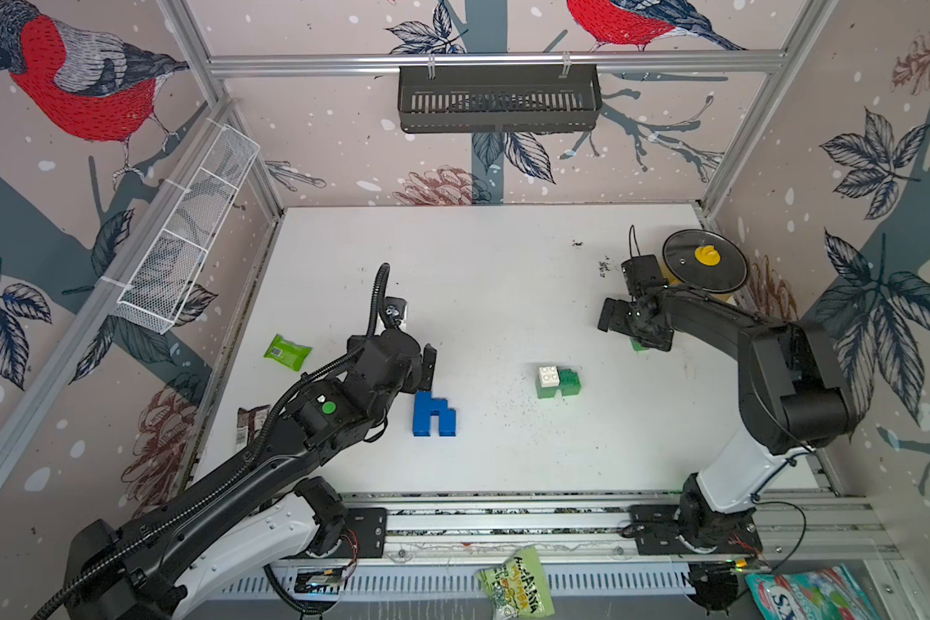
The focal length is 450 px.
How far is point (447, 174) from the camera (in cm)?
120.6
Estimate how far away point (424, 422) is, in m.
0.844
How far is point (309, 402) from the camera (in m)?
0.535
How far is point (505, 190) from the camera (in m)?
1.242
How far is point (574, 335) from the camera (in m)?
0.988
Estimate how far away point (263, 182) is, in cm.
117.3
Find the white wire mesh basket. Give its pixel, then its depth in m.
(152, 299), 0.729 m
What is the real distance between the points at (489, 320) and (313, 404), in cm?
52.0
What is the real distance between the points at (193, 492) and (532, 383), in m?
0.615
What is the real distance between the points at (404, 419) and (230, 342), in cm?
46.7
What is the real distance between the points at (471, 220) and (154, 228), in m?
0.740
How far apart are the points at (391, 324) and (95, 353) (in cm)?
46.2
